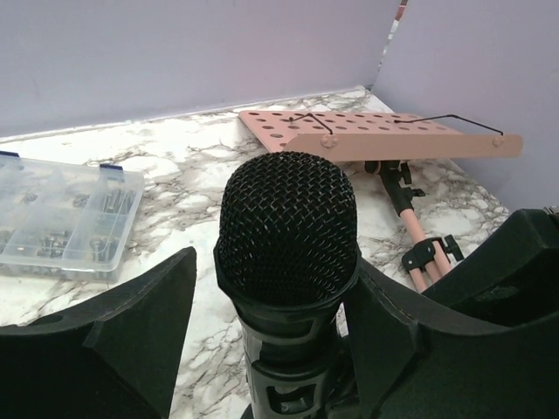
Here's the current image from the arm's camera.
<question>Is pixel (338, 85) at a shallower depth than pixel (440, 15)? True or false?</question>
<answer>false</answer>
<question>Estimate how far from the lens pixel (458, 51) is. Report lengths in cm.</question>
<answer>around 63.5 cm</answer>
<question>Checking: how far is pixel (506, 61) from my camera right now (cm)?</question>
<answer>around 57.2 cm</answer>
